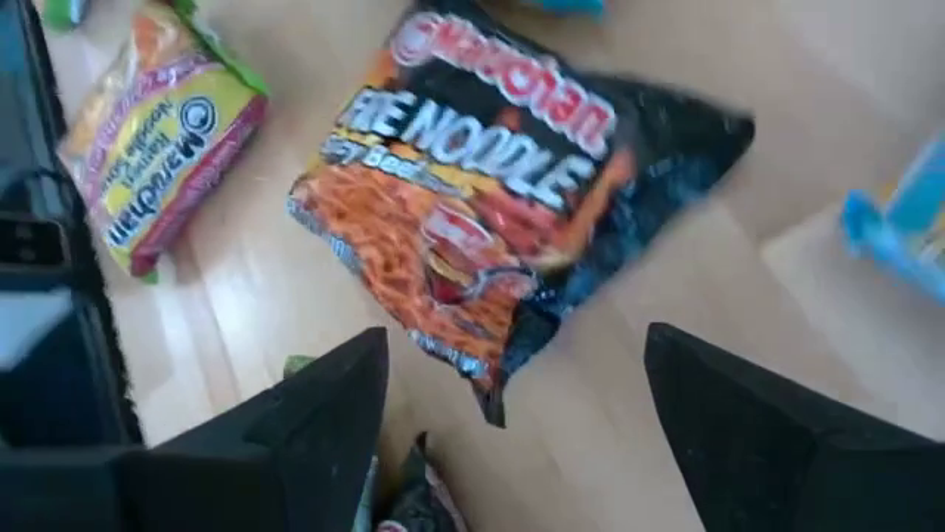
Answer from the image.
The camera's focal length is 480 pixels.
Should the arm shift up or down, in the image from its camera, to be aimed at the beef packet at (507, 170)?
up
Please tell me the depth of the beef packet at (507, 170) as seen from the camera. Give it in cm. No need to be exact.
about 15 cm
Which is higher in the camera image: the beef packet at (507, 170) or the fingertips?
the beef packet at (507, 170)
